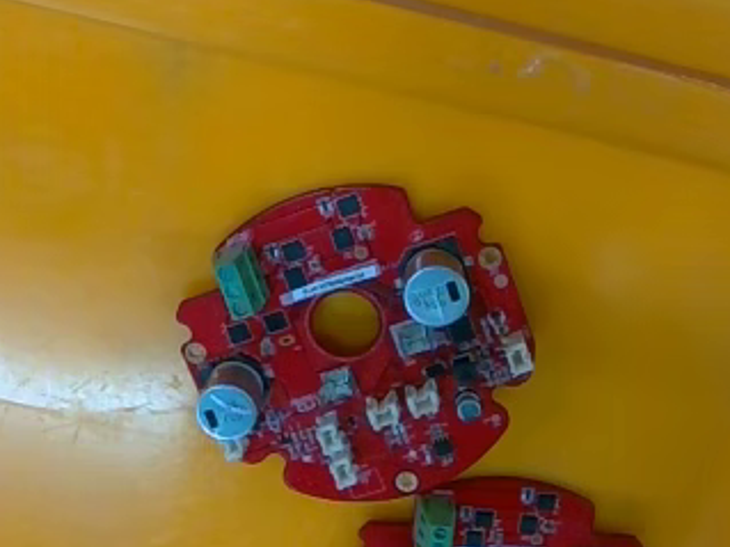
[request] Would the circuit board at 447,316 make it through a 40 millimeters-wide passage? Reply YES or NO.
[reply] NO
